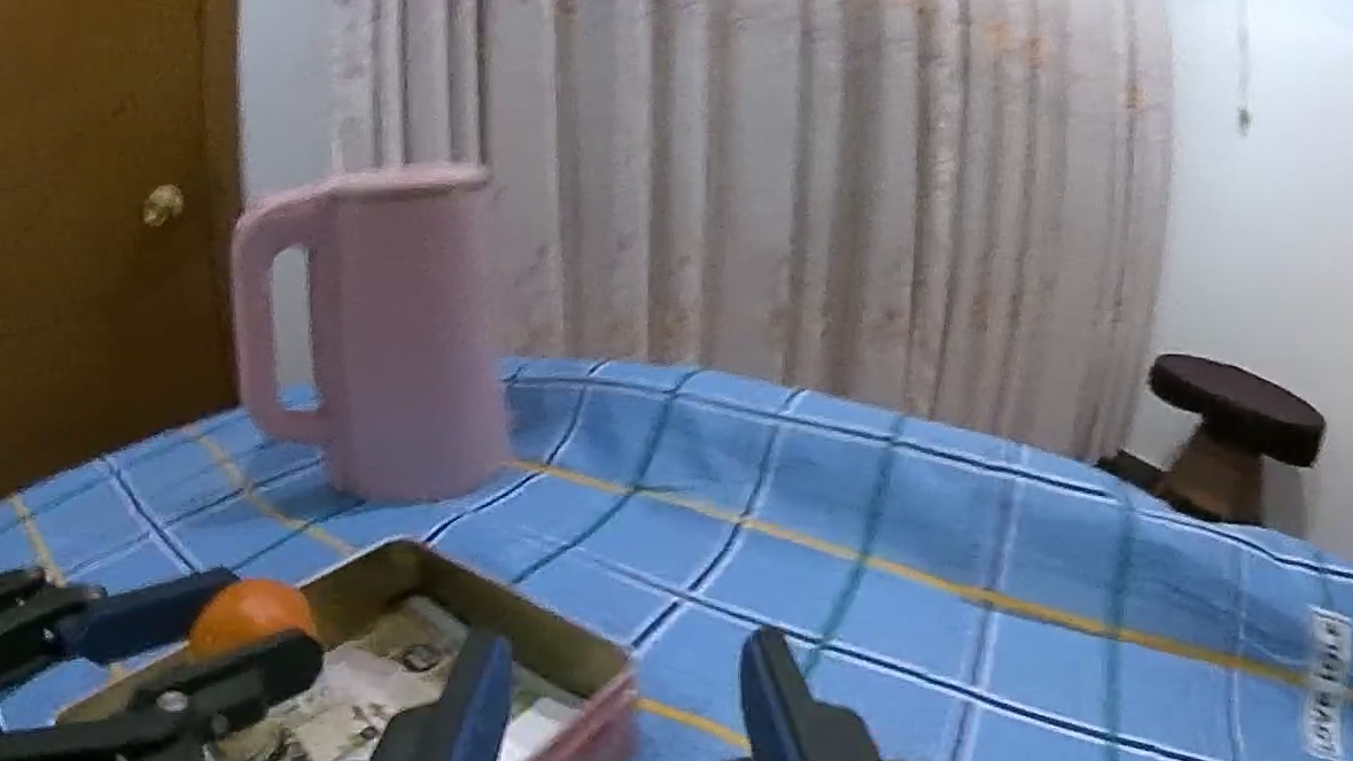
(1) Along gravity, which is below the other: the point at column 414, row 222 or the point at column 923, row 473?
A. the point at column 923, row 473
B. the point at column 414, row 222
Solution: A.
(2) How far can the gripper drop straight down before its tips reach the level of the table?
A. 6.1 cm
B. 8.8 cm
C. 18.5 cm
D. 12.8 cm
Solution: D.
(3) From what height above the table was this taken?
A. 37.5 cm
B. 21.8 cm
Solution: B.
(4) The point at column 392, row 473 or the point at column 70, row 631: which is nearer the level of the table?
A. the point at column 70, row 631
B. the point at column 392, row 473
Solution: B.
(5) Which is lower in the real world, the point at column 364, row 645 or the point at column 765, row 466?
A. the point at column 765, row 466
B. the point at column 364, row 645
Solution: B.
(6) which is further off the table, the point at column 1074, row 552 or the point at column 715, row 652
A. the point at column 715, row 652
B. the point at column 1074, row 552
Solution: B.
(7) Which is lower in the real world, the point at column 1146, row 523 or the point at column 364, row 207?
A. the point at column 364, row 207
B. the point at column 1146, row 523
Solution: B.
